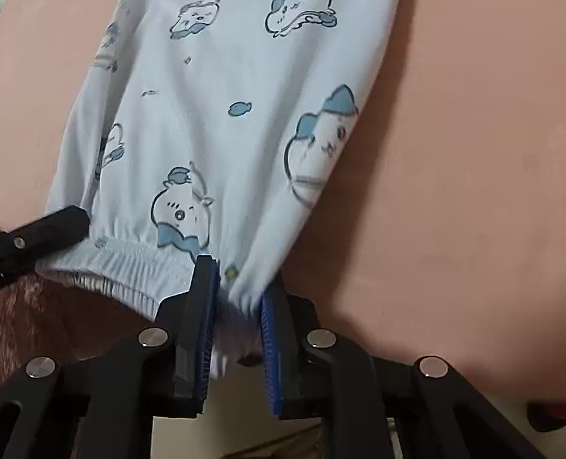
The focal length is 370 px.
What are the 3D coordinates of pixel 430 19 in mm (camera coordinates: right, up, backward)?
(55, 71, -107)

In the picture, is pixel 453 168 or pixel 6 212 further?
pixel 6 212

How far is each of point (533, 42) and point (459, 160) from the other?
5.1 cm

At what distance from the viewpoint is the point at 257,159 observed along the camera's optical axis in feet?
0.408

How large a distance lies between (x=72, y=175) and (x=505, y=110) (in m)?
0.202

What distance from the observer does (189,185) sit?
0.451ft

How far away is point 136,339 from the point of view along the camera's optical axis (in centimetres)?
7.6

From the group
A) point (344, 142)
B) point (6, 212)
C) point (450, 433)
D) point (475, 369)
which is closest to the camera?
point (450, 433)

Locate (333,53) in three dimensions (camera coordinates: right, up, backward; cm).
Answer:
(2.0, 6.3, -12.2)

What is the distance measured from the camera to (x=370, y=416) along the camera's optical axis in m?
0.061

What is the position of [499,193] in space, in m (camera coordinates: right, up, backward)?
(0.060, 0.008, -0.088)

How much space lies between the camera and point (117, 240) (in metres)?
0.149

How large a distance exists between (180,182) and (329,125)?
0.063 metres

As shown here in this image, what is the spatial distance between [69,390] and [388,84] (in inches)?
4.85

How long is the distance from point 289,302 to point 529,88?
95mm

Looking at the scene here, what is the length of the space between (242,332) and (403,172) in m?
0.068

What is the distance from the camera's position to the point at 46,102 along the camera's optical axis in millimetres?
246

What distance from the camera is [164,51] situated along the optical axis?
169mm

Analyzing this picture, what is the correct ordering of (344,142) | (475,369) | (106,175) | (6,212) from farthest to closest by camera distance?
(6,212)
(106,175)
(344,142)
(475,369)

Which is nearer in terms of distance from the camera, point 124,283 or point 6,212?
point 124,283

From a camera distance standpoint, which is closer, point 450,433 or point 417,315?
point 450,433

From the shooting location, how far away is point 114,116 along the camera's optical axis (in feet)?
0.573

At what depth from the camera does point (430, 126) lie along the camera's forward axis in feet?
0.332
